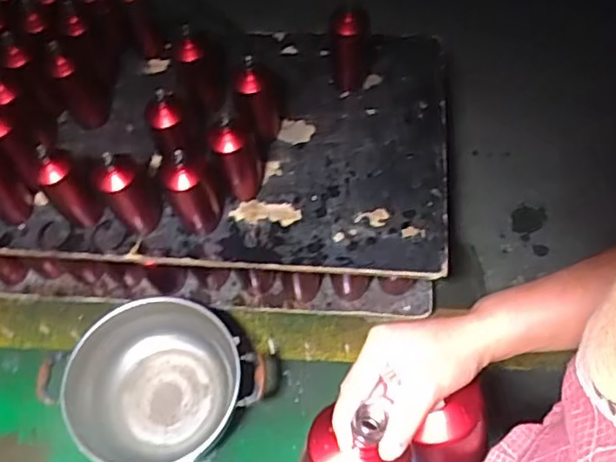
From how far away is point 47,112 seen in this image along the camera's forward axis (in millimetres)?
1340

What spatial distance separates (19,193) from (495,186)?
110.9cm

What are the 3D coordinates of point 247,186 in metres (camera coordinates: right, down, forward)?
(-0.117, -0.086, 1.216)

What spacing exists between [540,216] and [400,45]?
0.55m

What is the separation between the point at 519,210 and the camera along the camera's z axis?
5.135 feet

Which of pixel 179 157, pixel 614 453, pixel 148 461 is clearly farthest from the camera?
pixel 148 461

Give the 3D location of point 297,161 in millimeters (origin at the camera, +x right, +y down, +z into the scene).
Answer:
(-21, -144, 1295)

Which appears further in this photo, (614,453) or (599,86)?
(599,86)

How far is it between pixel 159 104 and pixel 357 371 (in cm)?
82.6

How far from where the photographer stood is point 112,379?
1288 mm

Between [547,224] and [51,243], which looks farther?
[547,224]

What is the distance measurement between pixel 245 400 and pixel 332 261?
11.98 inches

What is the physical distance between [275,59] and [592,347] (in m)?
1.29

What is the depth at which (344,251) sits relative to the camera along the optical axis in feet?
3.87

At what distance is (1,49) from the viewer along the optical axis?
1.28m

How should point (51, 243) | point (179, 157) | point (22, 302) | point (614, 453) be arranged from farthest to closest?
point (22, 302) > point (51, 243) > point (179, 157) > point (614, 453)

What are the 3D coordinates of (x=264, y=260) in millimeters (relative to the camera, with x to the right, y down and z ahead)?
(-81, 56, 1188)

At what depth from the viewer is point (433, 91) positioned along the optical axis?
1.46 m

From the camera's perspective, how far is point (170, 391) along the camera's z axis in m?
1.32

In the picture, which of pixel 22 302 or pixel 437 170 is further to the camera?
pixel 22 302

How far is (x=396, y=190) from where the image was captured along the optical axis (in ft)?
4.04

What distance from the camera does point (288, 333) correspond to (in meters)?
1.44

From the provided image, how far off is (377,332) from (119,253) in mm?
851
